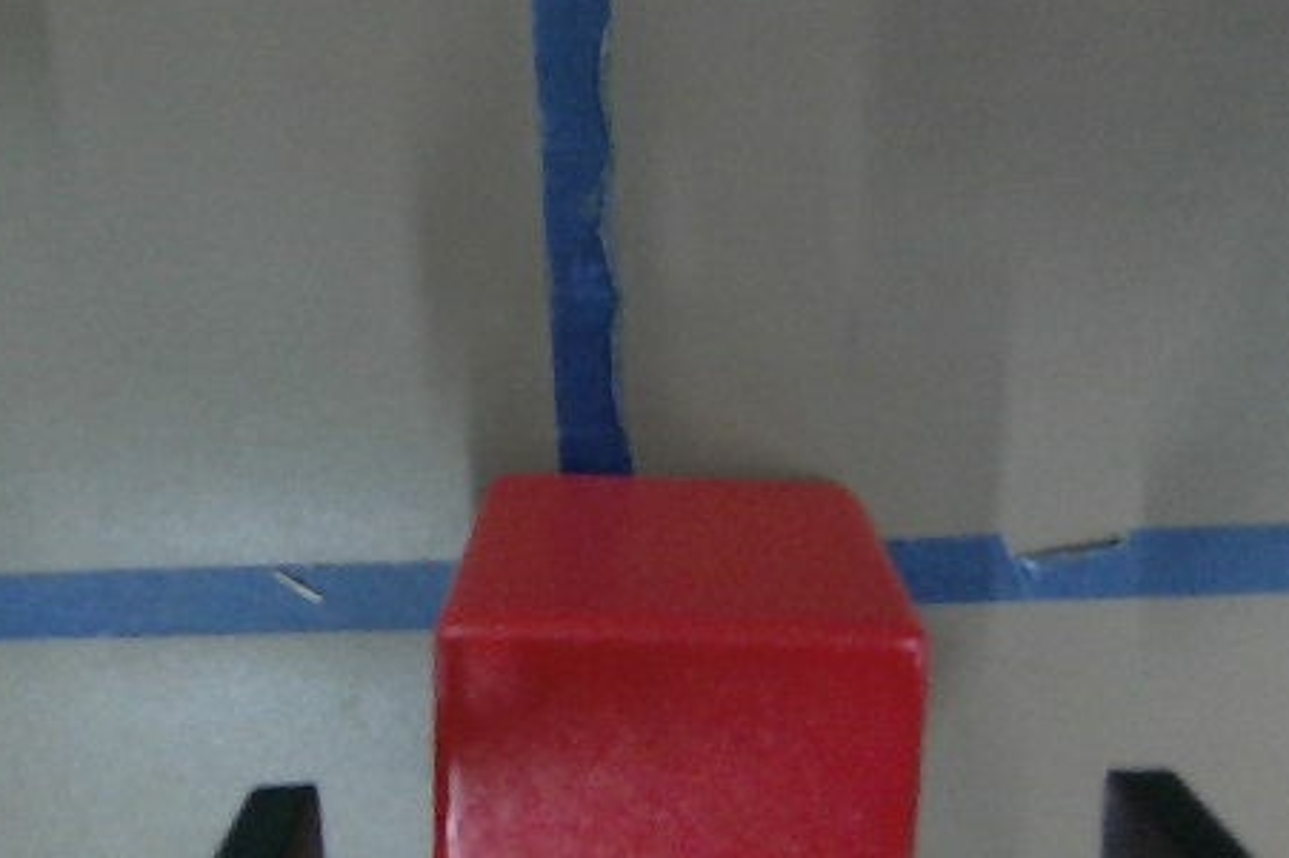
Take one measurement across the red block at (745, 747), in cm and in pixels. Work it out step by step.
Real span ≈ 4.7 cm
Endpoints: (438, 747), (918, 747)
Span in the image = 918 − 438 = 480 px
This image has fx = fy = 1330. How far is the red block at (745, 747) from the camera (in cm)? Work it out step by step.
Distance = focal length × real span / span in the image = 1330 × 4.7 / 480 = 13.0 cm
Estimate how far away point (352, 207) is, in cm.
17.3
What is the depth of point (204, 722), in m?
0.19
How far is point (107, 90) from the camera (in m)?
0.17
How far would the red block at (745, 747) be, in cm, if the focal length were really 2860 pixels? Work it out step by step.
Distance = focal length × real span / span in the image = 2860 × 4.7 / 480 = 28.0 cm
